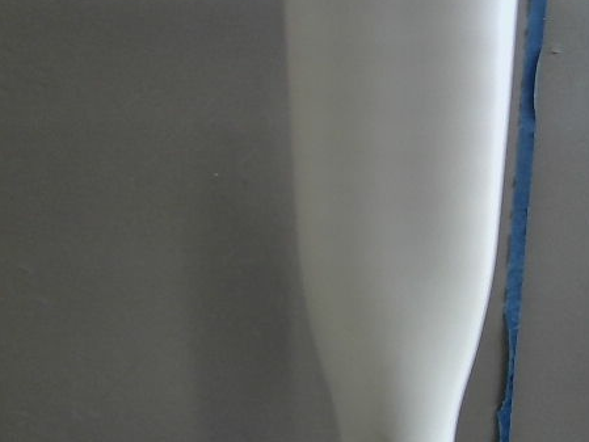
- deeper of the point at (x=562, y=348) and the point at (x=428, y=38): the point at (x=562, y=348)
- depth of the point at (x=333, y=210): 122 mm
- straight-line distance the point at (x=84, y=268) to the point at (x=333, y=210): 279 mm
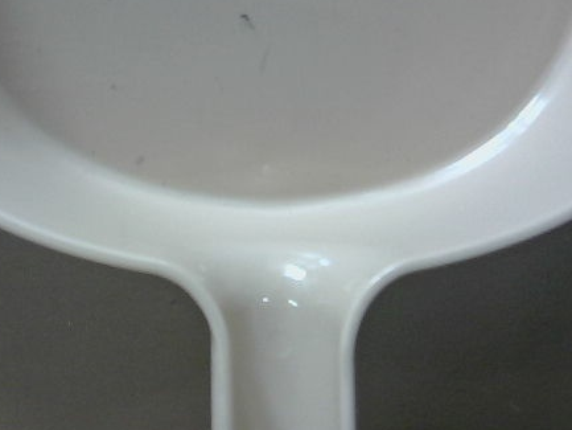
- deeper of the point at (x=317, y=429) and the point at (x=470, y=287): the point at (x=470, y=287)
- depth of the point at (x=15, y=364): 257 mm
- straight-line distance the point at (x=554, y=93) to the point at (x=256, y=357): 122 mm
